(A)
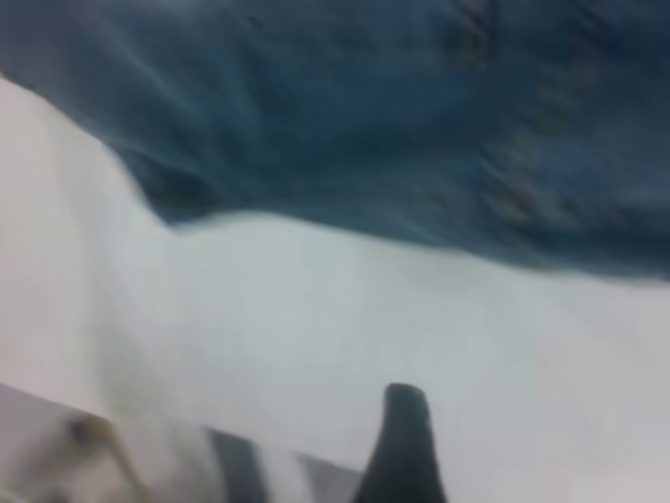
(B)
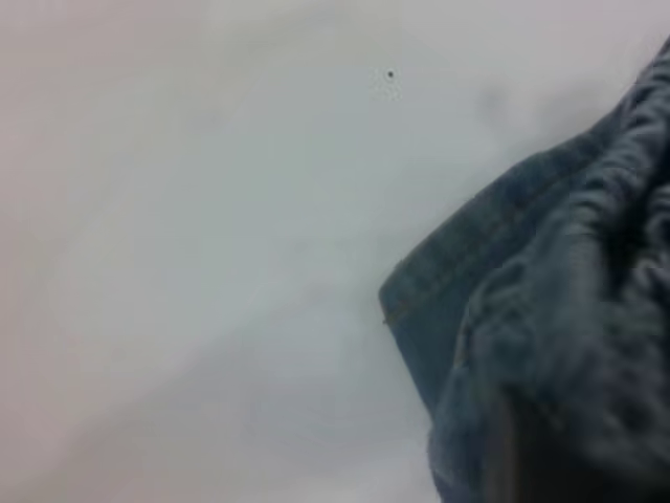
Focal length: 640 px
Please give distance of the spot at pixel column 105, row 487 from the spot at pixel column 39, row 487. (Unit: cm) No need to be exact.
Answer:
The direct distance between the spot at pixel column 105, row 487 and the spot at pixel column 39, row 487 works out to 4 centimeters.
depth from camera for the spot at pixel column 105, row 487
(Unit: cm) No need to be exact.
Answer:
Seen from the camera, the spot at pixel column 105, row 487 lies at a depth of 30 centimeters.
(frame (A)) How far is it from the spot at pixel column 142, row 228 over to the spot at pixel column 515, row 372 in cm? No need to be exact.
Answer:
The direct distance between the spot at pixel column 142, row 228 and the spot at pixel column 515, row 372 works out to 27 centimeters.
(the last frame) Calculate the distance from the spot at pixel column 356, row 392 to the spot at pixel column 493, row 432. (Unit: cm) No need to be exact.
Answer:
The distance separating the spot at pixel column 356, row 392 and the spot at pixel column 493, row 432 is roughly 17 centimeters.
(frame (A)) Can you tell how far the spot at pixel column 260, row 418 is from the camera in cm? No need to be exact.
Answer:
From where the picture was taken, the spot at pixel column 260, row 418 is about 42 centimeters away.
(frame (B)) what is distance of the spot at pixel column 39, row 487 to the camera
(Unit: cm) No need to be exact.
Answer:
Looking through the camera, the spot at pixel column 39, row 487 is about 32 centimeters away.
